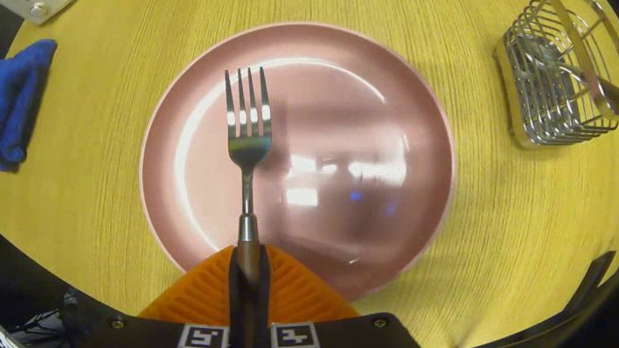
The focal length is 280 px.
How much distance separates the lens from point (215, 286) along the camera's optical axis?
106mm

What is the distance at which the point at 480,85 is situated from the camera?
0.181m

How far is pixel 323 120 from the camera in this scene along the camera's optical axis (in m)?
0.183

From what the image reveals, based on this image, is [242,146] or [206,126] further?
[206,126]

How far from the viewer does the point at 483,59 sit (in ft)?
0.597

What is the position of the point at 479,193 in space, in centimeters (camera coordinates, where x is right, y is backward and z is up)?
(12.1, -17.2, -2.1)

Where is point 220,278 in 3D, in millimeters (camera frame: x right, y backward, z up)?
(-36, -114, -55)

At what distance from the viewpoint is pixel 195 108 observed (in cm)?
18.5

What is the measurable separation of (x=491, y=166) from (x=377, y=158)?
91mm

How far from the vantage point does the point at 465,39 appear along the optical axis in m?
0.185

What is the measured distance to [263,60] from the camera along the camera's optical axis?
0.183 m

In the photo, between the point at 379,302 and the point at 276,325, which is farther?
the point at 379,302

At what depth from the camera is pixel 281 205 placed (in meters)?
0.181

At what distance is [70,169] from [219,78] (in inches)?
7.54

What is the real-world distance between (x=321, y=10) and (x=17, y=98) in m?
0.352

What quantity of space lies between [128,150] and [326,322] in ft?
0.704
